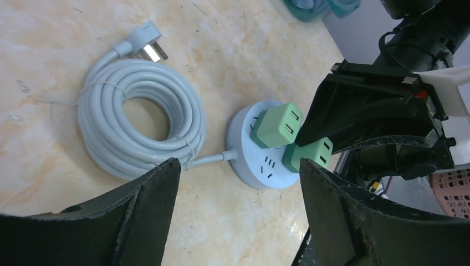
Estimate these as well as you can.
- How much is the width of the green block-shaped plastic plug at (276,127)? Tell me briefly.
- The true width of the green block-shaped plastic plug at (276,127) is 5.8 centimeters.
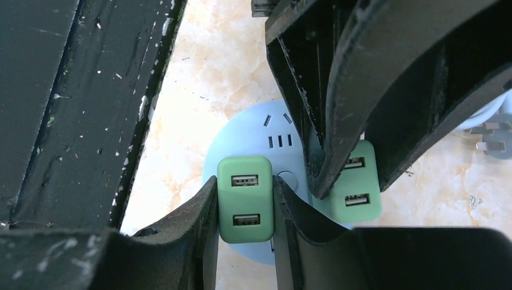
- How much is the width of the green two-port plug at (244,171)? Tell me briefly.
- The true width of the green two-port plug at (244,171) is 2.5 centimeters.
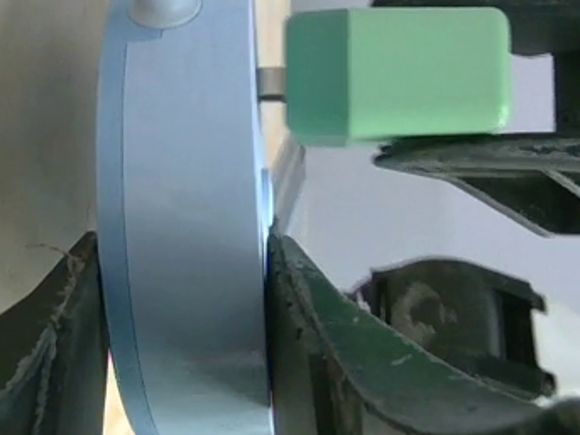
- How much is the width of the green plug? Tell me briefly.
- The true width of the green plug is 2.6 centimeters.
